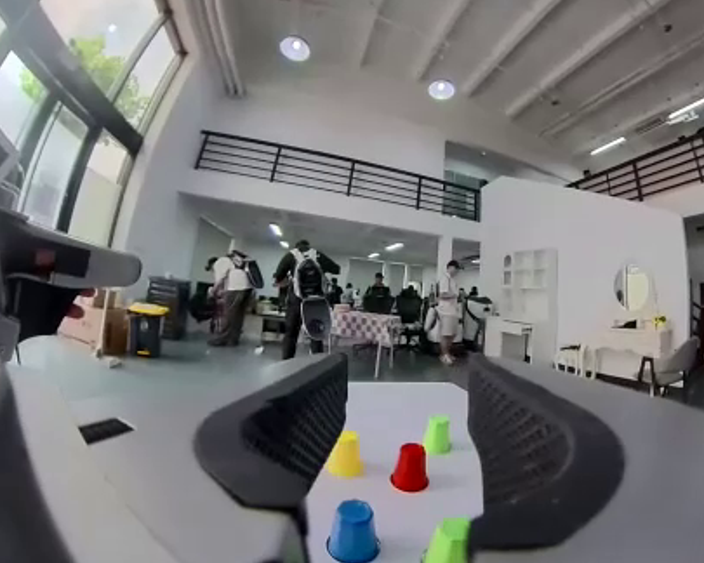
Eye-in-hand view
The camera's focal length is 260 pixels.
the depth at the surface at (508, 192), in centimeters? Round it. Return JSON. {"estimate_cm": 469}
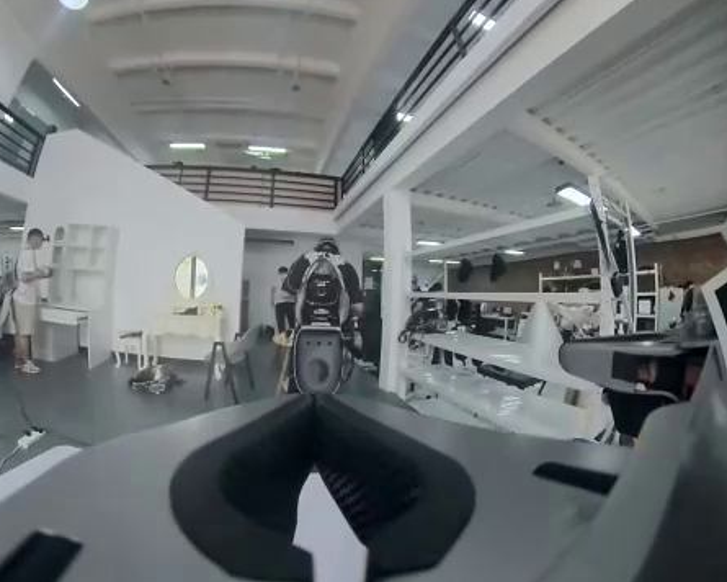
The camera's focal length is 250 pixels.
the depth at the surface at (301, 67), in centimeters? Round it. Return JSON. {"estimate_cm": 461}
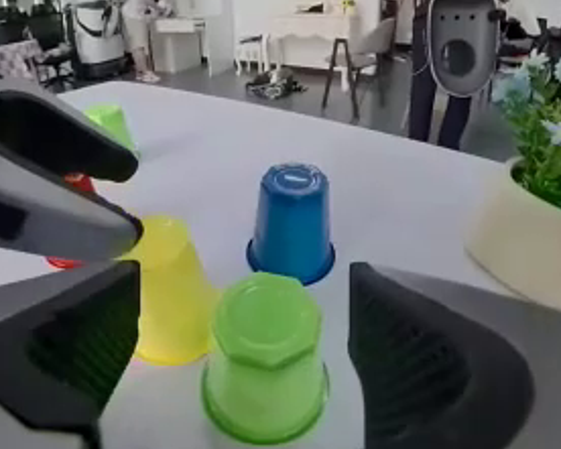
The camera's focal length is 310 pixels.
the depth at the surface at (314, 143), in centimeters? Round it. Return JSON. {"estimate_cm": 44}
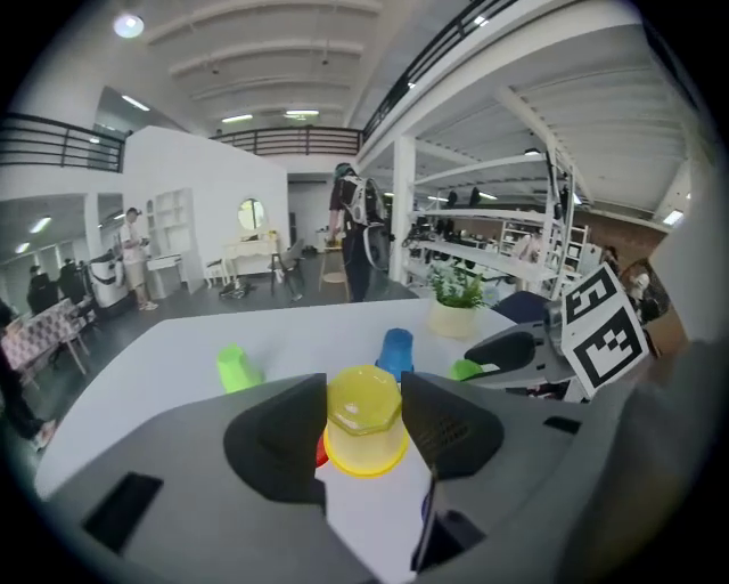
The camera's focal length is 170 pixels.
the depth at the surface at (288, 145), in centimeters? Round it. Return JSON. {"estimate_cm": 406}
